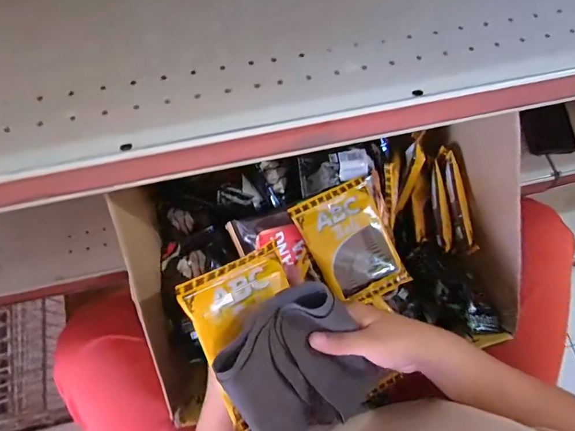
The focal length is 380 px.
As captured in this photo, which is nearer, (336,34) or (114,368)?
(336,34)

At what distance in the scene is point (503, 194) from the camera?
0.41 meters

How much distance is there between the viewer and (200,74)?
0.33m

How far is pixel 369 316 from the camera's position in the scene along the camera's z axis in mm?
329

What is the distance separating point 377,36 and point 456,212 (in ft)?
0.76

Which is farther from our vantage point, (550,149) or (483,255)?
(550,149)

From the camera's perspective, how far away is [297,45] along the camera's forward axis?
343 millimetres

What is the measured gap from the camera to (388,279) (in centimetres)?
42.6

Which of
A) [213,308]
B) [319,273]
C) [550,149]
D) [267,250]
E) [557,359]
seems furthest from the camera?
[550,149]

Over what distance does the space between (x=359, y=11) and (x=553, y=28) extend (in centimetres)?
17.9

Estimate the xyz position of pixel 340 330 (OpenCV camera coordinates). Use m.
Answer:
(0.045, 0.096, 0.316)

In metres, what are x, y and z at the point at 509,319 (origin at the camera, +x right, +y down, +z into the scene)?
(0.258, 0.121, 0.432)

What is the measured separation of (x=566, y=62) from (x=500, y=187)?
128 millimetres

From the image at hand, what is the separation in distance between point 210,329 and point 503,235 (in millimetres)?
338

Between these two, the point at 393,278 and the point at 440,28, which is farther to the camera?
the point at 393,278

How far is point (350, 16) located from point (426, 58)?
0.08 meters

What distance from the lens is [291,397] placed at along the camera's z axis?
1.019 ft

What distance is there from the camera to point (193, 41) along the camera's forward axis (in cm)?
34.7

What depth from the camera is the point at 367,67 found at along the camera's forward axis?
334 millimetres

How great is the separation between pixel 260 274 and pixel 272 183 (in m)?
0.15

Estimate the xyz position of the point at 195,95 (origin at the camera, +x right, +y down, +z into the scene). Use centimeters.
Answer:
(-7.6, -9.9, 32.2)

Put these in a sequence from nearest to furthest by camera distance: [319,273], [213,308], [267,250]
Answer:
[213,308] < [267,250] < [319,273]

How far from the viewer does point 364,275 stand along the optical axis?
0.42m
